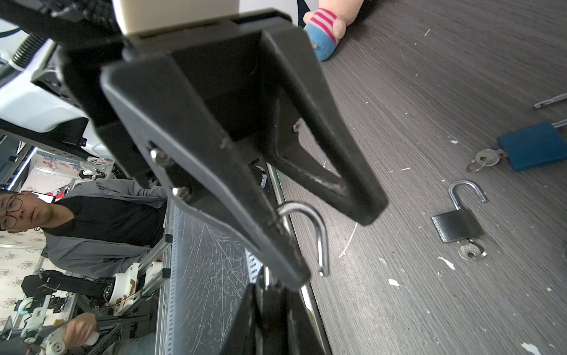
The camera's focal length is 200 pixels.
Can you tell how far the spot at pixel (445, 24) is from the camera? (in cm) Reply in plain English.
Along the camera's viewing axis, the spot at pixel (445, 24) is 28.9 cm out.
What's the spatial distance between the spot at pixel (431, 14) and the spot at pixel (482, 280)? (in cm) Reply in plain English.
The 3D distance between the spot at pixel (431, 14) and the spot at pixel (482, 280) comes to 35.2 cm.
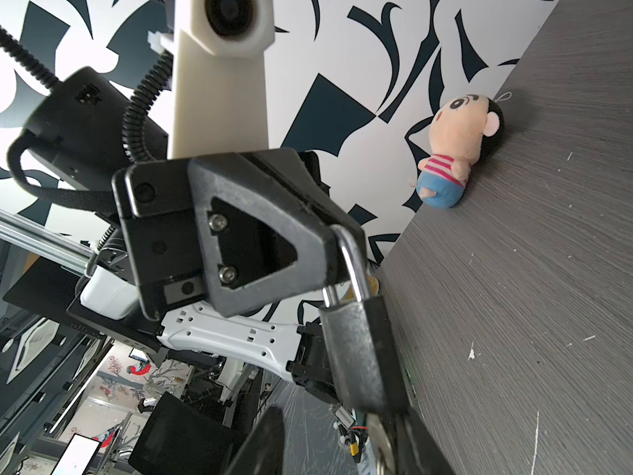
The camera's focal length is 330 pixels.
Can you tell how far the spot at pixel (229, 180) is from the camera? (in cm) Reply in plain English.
Along the camera's viewing axis, the spot at pixel (229, 180) is 12.6 cm out.
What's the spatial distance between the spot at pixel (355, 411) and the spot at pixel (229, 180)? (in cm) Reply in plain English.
The 3D distance between the spot at pixel (355, 411) and the spot at pixel (229, 180) comes to 8.6 cm.
